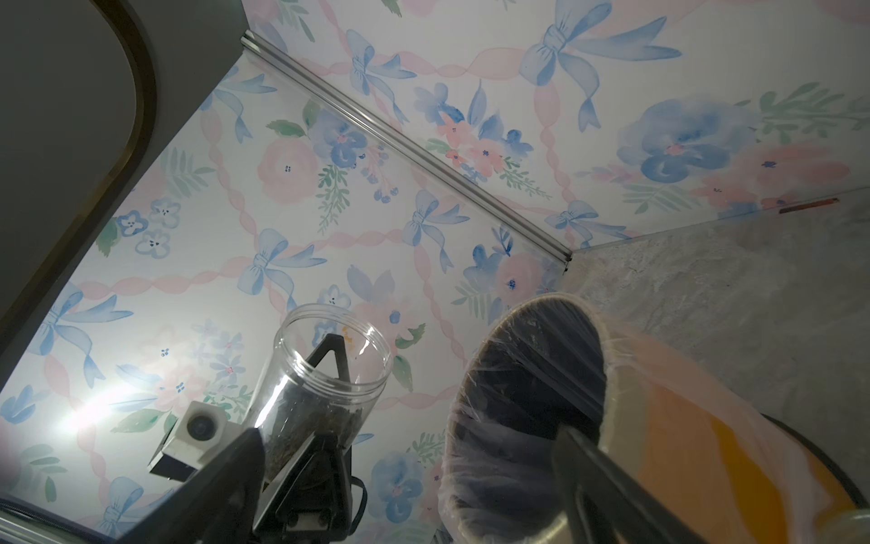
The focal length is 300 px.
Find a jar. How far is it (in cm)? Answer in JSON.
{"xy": [303, 401], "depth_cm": 20.0}
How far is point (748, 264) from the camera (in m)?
0.409
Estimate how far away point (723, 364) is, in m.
0.381
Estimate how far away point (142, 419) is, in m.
0.607
